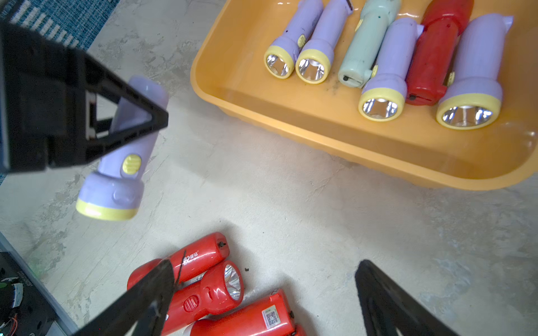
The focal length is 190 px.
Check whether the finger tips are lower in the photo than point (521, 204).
yes
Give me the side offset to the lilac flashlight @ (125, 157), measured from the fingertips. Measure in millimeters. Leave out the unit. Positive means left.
+115
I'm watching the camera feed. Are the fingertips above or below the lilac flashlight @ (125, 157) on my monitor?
below
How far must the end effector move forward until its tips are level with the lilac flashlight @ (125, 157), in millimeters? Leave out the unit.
77
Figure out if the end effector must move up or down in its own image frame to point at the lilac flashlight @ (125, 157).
up
